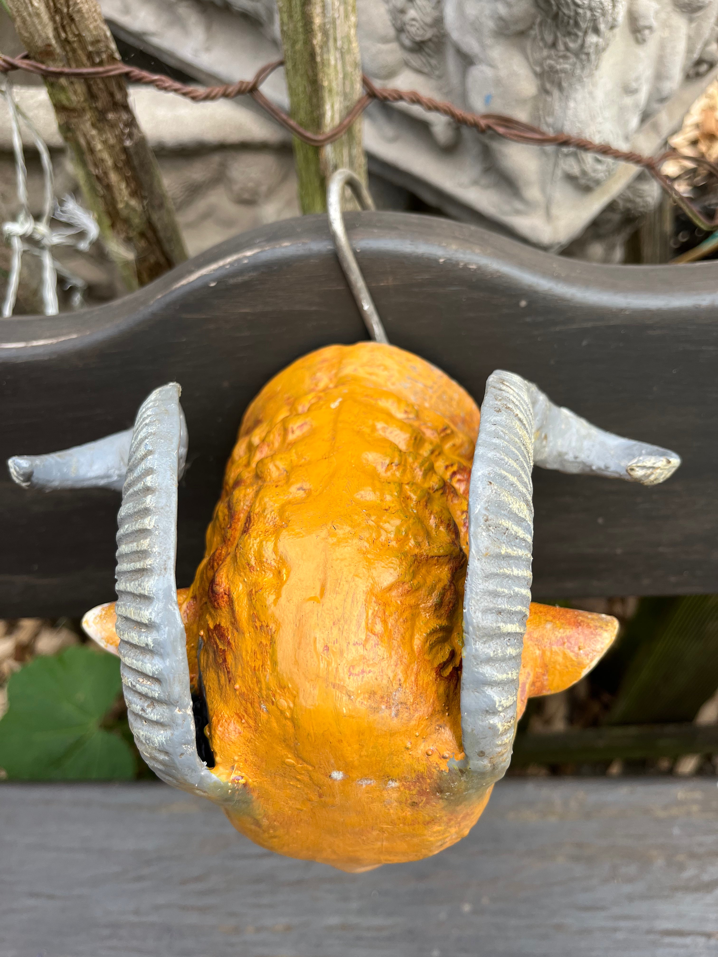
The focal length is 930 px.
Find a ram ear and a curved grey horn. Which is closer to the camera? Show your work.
Ram ear: at (560, 649), depth ~ 28.7 cm
Curved grey horn: at (156, 604), depth ~ 24.0 cm
Depths: 24.0 < 28.7
Closer to the camera: curved grey horn
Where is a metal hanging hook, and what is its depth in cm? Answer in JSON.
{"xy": [347, 250], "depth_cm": 34.2}
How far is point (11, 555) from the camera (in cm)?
44.9
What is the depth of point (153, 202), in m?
0.435
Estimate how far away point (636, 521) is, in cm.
43.6
